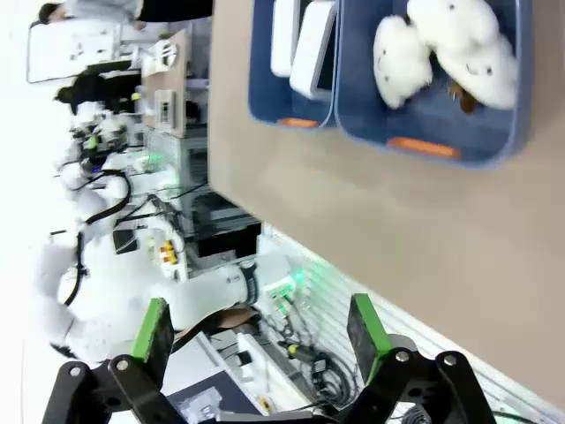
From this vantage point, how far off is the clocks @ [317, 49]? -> 35.9 cm.
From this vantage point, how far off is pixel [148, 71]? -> 200.0 cm.
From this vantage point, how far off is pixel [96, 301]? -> 349.4 cm.
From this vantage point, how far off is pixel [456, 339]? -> 35.1 cm.
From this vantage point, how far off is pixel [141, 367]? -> 9.8 cm.
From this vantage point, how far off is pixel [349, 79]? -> 33.1 cm.
